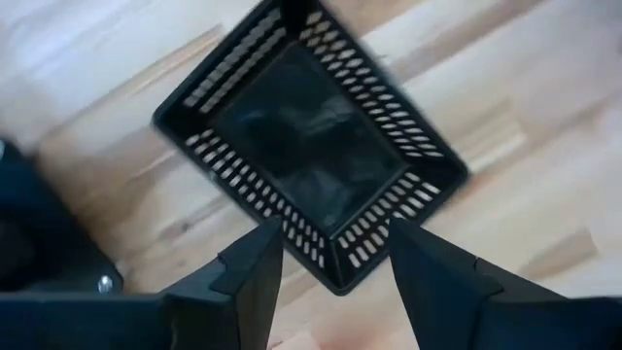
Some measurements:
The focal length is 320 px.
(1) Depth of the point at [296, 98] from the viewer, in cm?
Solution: around 23.6 cm
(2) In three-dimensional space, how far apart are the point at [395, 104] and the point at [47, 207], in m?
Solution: around 0.250 m
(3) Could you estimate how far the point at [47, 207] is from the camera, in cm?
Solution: around 22.3 cm
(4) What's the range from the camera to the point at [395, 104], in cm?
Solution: around 18.5 cm
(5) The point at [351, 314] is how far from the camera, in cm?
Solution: around 28.1 cm
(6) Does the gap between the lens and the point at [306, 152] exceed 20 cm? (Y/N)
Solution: Y
